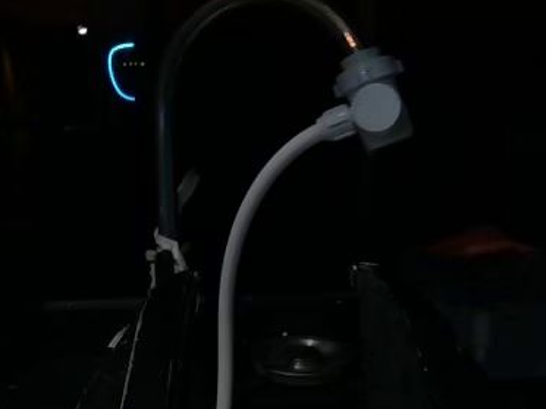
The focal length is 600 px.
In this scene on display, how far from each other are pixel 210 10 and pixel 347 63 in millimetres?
107

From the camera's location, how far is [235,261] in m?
0.411

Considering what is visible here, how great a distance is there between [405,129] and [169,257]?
8.00 inches

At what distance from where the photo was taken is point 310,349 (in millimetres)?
516

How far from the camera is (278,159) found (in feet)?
1.236

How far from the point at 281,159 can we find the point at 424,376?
0.304 m

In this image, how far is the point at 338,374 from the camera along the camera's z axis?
1.624 feet

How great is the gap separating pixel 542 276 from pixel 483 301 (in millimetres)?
49

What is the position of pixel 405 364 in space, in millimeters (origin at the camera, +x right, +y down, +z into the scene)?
(18, 22, 83)

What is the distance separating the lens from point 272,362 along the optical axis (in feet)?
1.642

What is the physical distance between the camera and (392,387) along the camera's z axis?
0.285ft

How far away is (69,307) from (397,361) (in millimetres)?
495

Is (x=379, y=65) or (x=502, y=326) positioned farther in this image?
(x=502, y=326)

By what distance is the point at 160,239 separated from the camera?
469 mm

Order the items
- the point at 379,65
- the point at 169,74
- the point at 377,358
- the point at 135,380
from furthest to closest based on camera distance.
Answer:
1. the point at 169,74
2. the point at 379,65
3. the point at 377,358
4. the point at 135,380

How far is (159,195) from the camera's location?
1.519 feet

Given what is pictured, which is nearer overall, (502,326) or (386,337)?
(386,337)

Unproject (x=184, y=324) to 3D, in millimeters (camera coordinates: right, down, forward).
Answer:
(-13, 17, 84)

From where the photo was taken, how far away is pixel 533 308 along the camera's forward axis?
18.84 inches

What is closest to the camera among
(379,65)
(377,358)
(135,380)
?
(135,380)

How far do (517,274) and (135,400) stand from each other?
0.450 meters

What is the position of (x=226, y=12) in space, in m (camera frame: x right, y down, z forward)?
(-0.033, -0.137, 0.418)

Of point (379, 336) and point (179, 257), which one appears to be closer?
point (379, 336)
